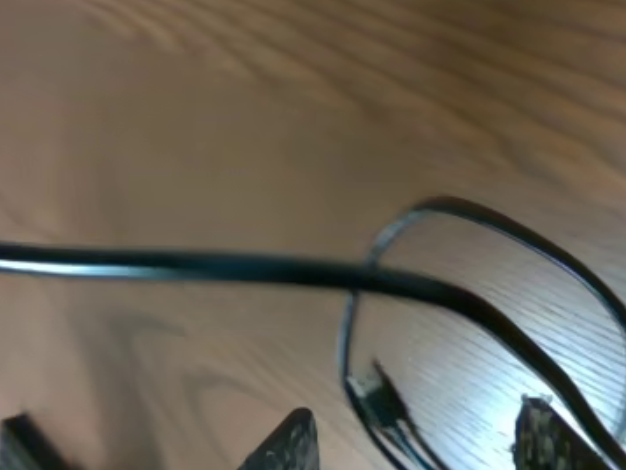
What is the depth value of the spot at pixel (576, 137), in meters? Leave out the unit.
0.223
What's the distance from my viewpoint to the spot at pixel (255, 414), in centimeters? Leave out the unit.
36.9
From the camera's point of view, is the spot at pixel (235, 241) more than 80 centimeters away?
No.
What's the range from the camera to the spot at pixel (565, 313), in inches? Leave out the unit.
9.0
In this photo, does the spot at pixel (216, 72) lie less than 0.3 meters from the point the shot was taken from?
No.
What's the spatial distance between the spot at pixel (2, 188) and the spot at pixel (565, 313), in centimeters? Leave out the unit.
56.2
